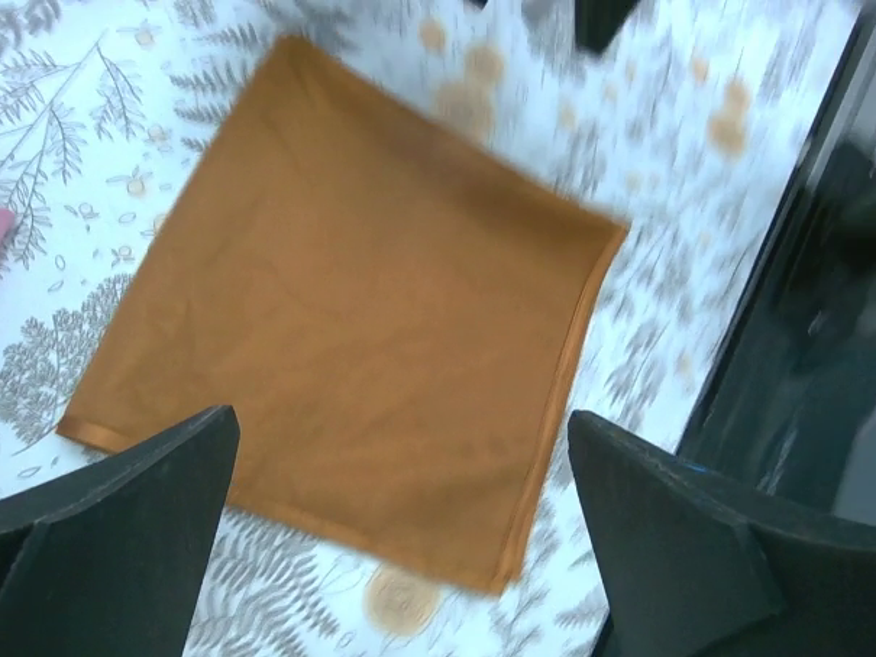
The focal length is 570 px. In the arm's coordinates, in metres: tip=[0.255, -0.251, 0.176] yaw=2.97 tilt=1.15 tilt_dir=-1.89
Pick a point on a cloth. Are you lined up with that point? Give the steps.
Cloth: at (354, 281)
Where the gripper would land if lowered vertically: (311, 456)
Offset right in the image ≈ 0.019 m
Offset up in the image ≈ 0.096 m
Image right, in the arm's axes = (cos(yaw), sin(yaw)) = (cos(2.97), sin(2.97)) = (-0.985, 0.171)
Image up, in the arm's axes = (-sin(yaw), cos(yaw)) = (-0.171, -0.985)
Move = offset right * image right + offset up * image up = 0.019 * (-0.985, 0.171) + 0.096 * (-0.171, -0.985) = (-0.035, -0.091) m
Goal = tip + move = (0.255, -0.251) + (-0.035, -0.091) = (0.220, -0.342) m
Distance to move = sqrt((-0.035)^2 + (-0.091)^2) = 0.097 m
Lined up (within 0.02 m)? 0.097 >= 0.02, so no
